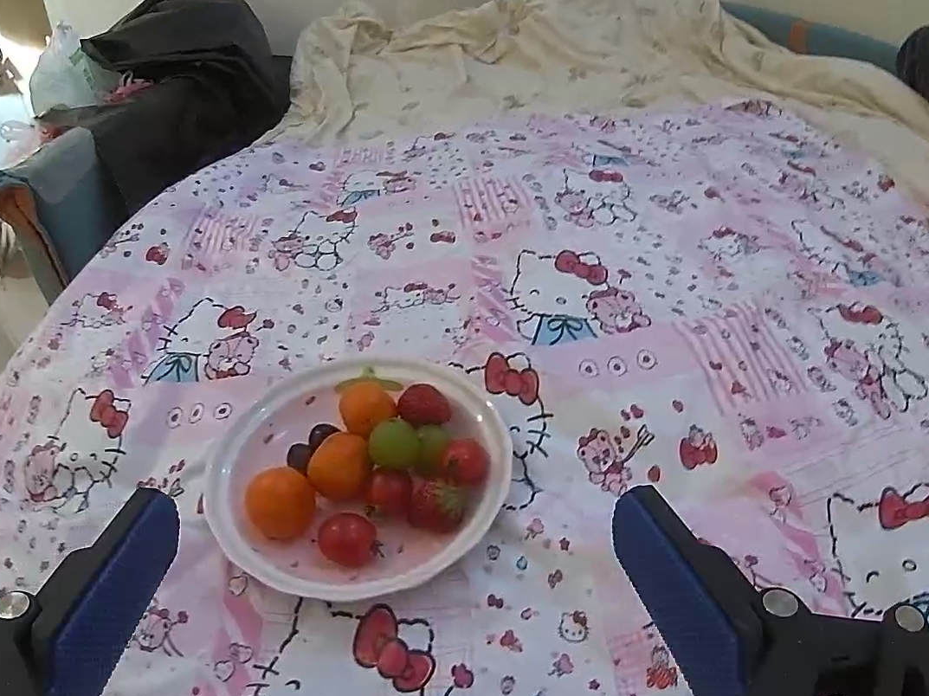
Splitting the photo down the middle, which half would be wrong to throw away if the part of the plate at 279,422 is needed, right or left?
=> left
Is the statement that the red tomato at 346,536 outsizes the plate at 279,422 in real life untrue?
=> yes
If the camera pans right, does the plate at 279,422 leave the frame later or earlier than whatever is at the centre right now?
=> earlier
